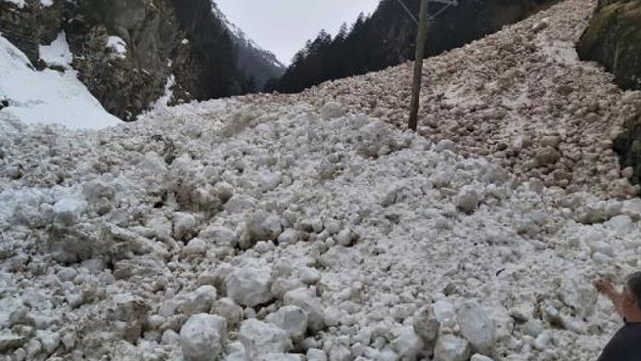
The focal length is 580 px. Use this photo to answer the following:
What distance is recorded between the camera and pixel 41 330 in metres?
5.25

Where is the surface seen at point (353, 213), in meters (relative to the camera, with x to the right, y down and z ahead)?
(0.39, 0.39, 6.91)

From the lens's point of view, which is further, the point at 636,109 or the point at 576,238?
the point at 636,109

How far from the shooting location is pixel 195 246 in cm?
657

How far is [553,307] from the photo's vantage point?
5.18 m

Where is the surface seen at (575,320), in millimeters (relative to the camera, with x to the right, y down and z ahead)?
(2219, 1216, 5086)

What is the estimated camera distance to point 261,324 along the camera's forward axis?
4.82 metres

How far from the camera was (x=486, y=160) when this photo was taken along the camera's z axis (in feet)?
26.0

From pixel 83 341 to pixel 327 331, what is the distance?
215 cm

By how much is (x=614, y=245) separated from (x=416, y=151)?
116 inches

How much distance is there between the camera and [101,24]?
35.9 metres

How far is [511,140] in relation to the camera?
873cm

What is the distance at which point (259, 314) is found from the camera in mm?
5306

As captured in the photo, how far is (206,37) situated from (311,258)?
58955 millimetres

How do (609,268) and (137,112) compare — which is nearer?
(609,268)

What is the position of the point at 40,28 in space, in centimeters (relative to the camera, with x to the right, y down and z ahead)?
(-1458, -790, 3035)

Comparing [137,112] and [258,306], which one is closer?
[258,306]

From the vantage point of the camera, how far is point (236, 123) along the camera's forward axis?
33.1 feet

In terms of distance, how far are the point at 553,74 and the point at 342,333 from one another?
7657 millimetres

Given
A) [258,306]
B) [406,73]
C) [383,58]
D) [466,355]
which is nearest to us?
[466,355]

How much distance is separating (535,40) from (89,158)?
9.48 m

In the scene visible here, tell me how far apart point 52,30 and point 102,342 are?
3119 cm

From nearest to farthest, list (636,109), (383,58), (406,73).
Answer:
(636,109)
(406,73)
(383,58)
